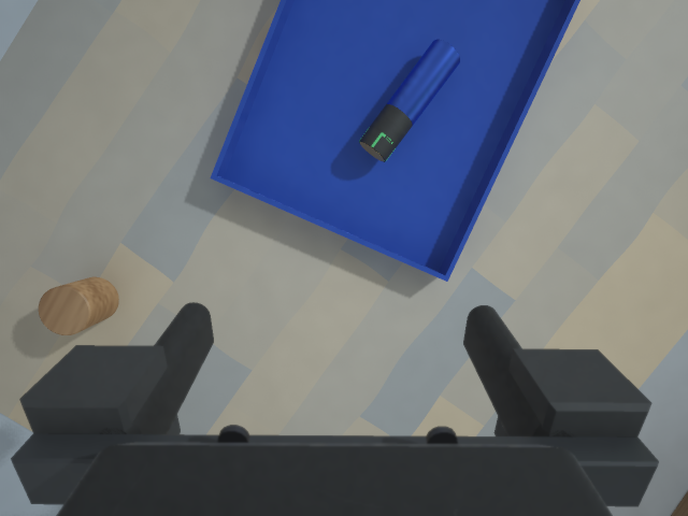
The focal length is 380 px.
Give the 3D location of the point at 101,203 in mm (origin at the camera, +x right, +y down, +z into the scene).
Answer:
(-137, -31, 217)

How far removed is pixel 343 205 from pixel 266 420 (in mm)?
140

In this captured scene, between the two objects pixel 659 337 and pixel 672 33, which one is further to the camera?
pixel 659 337

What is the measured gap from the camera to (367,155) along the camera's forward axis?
21.7cm

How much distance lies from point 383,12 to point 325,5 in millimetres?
32

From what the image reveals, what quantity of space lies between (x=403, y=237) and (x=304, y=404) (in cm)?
12.0

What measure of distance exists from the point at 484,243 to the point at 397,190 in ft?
0.20

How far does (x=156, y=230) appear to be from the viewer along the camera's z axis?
22.0 cm

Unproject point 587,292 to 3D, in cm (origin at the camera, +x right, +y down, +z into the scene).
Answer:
(15.0, 2.2, 23.7)

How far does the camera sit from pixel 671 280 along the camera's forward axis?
23.8 centimetres

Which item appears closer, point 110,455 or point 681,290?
point 110,455

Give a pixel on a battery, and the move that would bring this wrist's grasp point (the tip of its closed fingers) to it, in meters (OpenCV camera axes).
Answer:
(410,100), offset (0.035, -0.101, 0.085)

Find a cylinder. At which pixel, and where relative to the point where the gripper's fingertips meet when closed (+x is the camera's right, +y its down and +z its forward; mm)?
(77, 305), offset (-134, 5, 83)

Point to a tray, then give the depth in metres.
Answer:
[347,85], 0.212 metres

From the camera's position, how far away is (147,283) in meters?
0.22

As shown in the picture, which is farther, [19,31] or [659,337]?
[659,337]

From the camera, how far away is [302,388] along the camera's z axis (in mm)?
236

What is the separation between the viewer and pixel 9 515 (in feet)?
0.78

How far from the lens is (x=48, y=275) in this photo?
220 mm

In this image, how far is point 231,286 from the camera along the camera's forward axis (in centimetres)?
22.6
